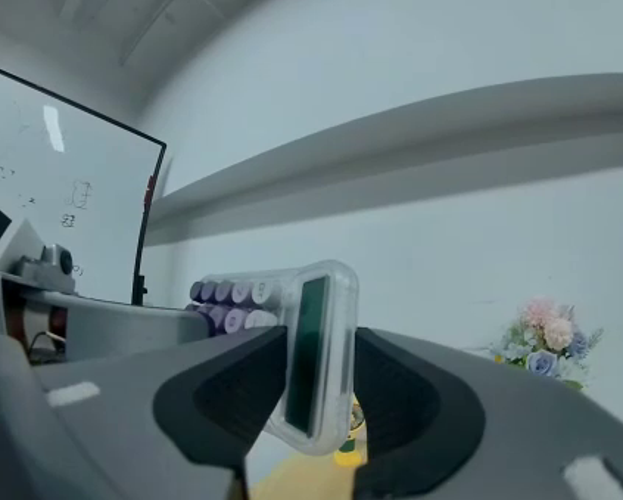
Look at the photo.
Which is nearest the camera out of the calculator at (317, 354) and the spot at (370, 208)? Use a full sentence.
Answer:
For the calculator at (317, 354) versus the spot at (370, 208), closer to the camera is the calculator at (317, 354).
